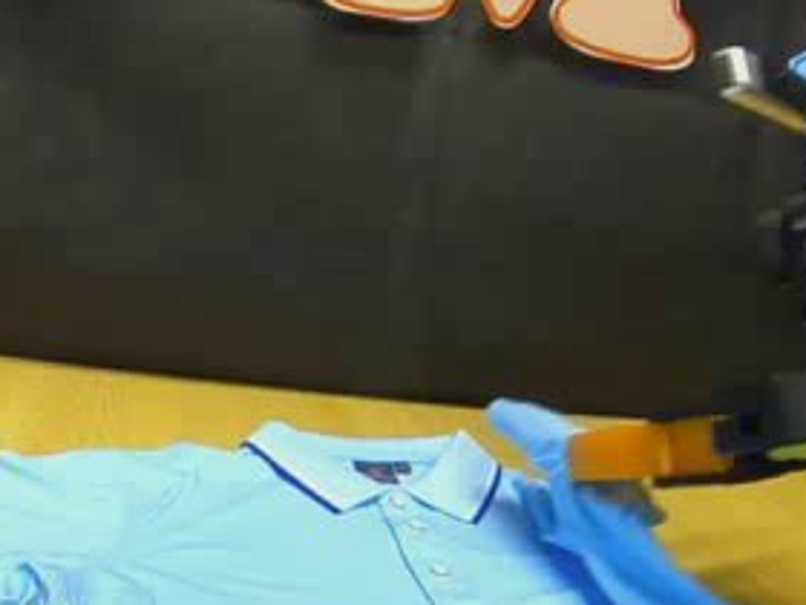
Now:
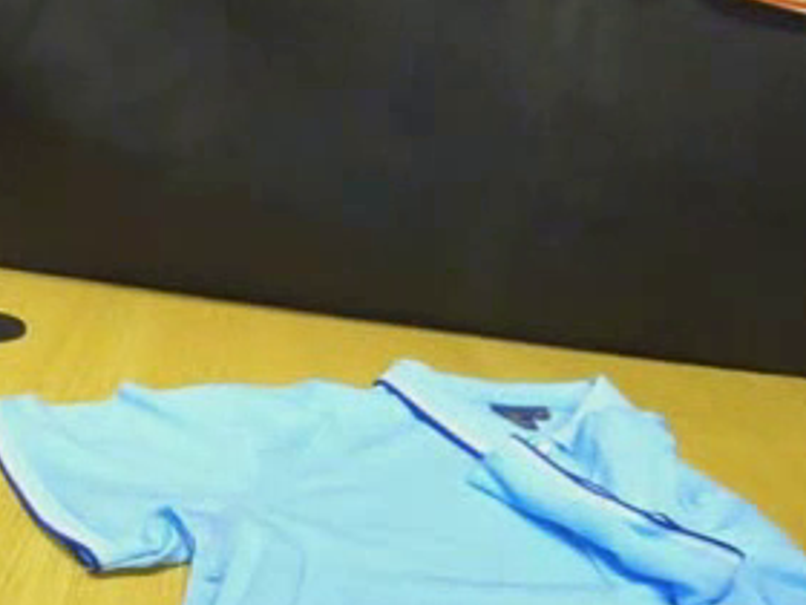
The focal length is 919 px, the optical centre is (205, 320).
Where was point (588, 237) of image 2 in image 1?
[453, 296]
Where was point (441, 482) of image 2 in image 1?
[297, 535]
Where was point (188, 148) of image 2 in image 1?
[65, 225]
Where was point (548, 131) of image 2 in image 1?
[408, 197]
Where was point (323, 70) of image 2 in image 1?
[190, 147]
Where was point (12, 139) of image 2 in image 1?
out of view
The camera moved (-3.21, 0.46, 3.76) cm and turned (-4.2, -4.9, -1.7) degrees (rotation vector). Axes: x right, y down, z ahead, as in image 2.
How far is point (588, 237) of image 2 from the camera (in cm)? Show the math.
Same point in image 1: (453, 296)
Lens distortion: too large to triangulate
Depth by eye ≈ 64.6 cm
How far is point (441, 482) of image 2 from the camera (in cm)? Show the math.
Same point in image 1: (297, 535)
Lens distortion: too large to triangulate
Depth by eye ≈ 43.6 cm
